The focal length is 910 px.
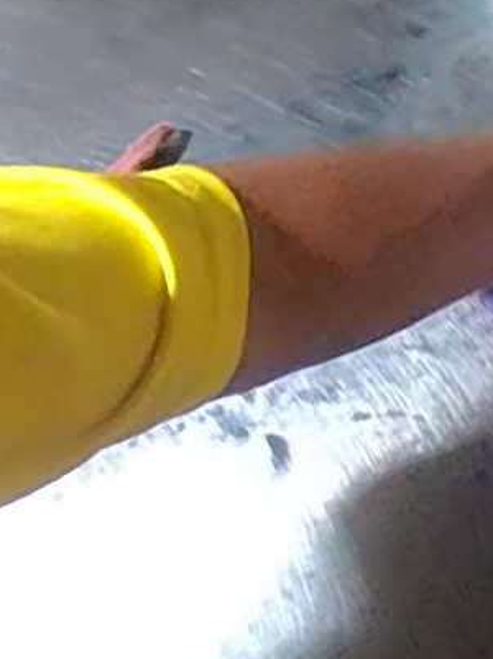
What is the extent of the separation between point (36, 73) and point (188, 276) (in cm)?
43.8

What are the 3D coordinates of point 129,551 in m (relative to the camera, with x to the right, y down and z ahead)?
(-0.061, 0.116, 0.523)

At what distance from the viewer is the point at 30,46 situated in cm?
70.0

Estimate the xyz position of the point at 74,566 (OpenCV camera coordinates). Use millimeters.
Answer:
(-88, 121, 518)

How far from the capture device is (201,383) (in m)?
0.32

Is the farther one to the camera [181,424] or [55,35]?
[55,35]

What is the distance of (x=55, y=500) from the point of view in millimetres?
519

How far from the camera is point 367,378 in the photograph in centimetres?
52.6

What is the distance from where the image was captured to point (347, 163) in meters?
0.34

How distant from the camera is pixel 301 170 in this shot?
340 mm

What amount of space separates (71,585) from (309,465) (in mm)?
137

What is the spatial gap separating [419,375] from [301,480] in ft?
0.29

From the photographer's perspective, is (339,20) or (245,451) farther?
(339,20)

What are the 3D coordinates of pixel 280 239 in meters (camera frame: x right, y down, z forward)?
(0.013, -0.034, 0.348)

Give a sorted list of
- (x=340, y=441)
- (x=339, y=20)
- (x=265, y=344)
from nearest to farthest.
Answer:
(x=265, y=344)
(x=340, y=441)
(x=339, y=20)

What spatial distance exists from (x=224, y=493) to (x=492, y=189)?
242 mm

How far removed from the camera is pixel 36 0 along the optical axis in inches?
27.58

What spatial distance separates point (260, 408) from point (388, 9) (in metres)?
0.35

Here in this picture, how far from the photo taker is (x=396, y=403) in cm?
52.4

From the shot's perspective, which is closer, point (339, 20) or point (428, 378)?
point (428, 378)

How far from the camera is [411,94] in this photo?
62.7cm

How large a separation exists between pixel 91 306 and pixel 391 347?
30.2 centimetres

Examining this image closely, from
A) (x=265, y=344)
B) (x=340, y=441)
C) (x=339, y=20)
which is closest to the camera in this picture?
(x=265, y=344)
